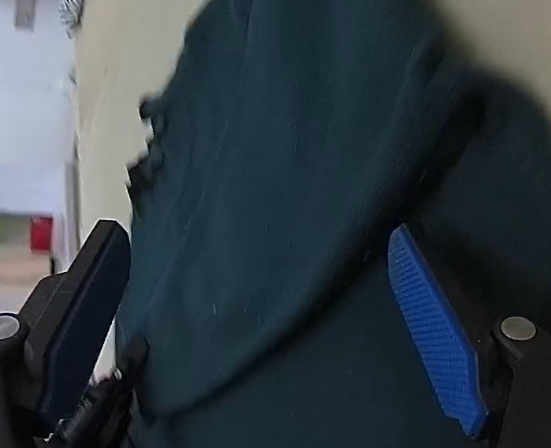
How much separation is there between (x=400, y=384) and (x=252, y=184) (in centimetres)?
11.7

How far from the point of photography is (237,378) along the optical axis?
0.26 meters

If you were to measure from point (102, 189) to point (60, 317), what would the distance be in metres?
0.68

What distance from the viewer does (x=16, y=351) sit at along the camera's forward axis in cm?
7.1

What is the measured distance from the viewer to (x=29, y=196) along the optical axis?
206.0 cm

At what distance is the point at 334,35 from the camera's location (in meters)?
0.18

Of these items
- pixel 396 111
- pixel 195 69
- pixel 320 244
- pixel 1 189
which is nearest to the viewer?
pixel 396 111

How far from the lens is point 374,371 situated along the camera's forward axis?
0.17 meters

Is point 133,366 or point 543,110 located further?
point 133,366

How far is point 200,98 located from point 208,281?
0.13 meters

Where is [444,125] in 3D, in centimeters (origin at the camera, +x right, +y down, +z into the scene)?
(4.9, -2.7, 13.4)

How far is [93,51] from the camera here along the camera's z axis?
932 millimetres

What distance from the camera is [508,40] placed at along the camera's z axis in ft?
0.40

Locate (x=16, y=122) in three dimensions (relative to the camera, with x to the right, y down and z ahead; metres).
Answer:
(-1.174, -0.411, 1.965)

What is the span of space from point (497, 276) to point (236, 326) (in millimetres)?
155

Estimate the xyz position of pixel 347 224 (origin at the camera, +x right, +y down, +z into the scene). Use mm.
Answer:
(25, 1, 171)

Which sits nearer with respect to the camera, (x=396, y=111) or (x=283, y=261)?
(x=396, y=111)

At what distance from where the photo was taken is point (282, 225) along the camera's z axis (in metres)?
0.21

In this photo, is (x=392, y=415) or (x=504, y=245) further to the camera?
(x=392, y=415)

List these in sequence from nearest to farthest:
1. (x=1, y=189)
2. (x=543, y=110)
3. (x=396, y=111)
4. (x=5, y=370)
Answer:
(x=5, y=370)
(x=543, y=110)
(x=396, y=111)
(x=1, y=189)

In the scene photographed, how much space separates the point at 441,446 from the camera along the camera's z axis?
0.466ft

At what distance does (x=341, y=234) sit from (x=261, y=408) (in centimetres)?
11.6

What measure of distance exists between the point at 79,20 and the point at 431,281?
1.44m
